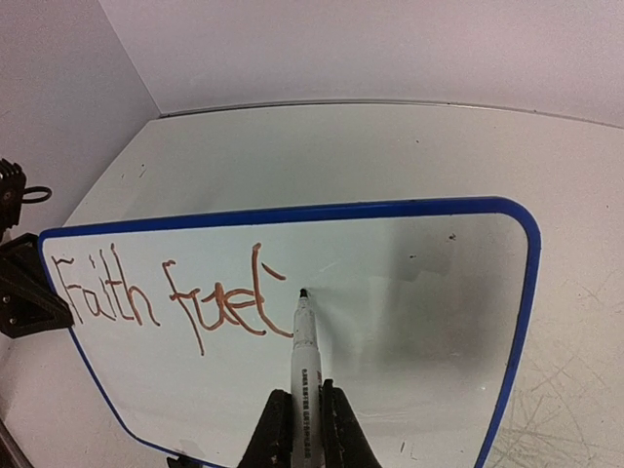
depth at the marker at pixel (302,342): 4.4 inches
the spot at (369,236) distance to camera: 5.0 inches
the spot at (326,295) camera distance: 5.5 inches
closer to camera (the spot at (31,354) vs the spot at (184,235)): the spot at (184,235)
viewer distance to the spot at (495,161): 14.9 inches
the spot at (48,104) rearward offset from the spot at (535,435): 12.6 inches
